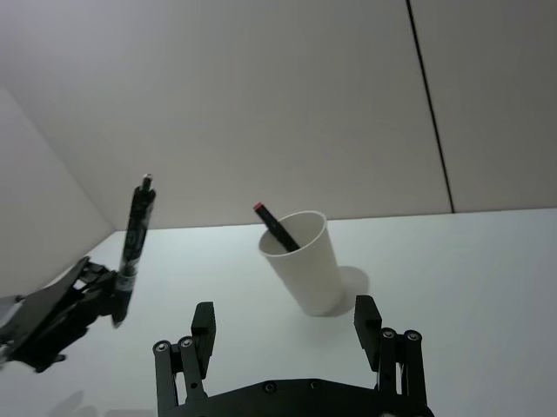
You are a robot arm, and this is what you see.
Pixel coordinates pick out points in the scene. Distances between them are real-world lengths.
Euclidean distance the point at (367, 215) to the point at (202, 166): 34 cm.
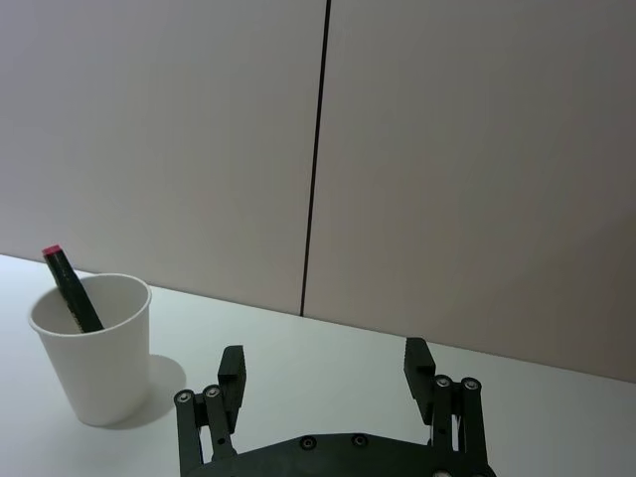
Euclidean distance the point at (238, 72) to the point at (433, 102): 20 cm.
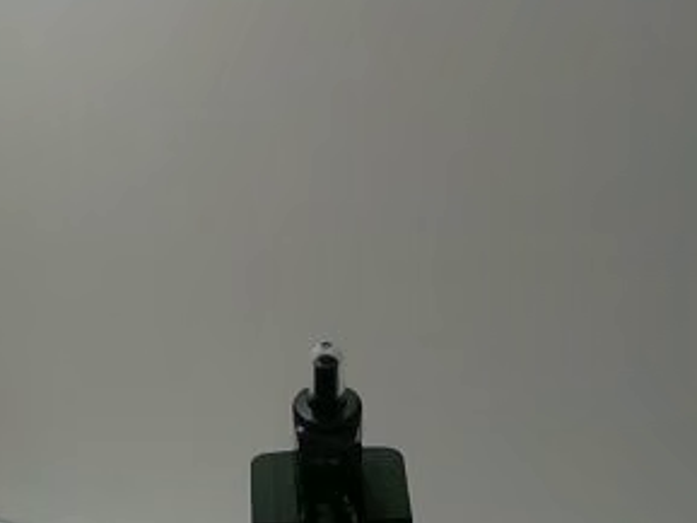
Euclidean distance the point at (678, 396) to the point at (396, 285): 15 cm.
